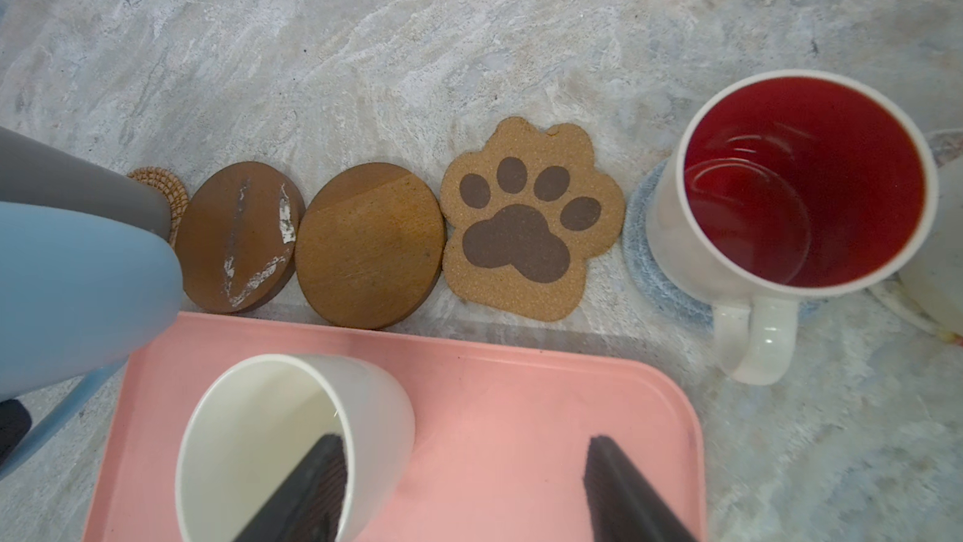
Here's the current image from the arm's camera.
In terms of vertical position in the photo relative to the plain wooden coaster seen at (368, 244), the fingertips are further down.
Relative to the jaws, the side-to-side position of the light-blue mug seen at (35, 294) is 0.170 metres left.
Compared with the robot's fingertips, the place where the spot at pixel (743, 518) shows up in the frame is lower.
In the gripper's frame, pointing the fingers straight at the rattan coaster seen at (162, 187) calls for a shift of 0.249 metres left and 0.044 metres down.
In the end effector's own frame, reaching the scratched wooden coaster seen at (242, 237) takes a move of 0.161 metres left, 0.060 metres down and 0.209 metres forward.
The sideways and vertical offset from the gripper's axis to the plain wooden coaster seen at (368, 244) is 0.061 metres left and 0.050 metres down.
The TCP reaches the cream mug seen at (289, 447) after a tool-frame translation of 0.092 metres left, 0.115 metres down and 0.088 metres forward.
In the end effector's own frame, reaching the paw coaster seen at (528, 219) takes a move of 0.043 metres right, 0.028 metres down and 0.172 metres forward.
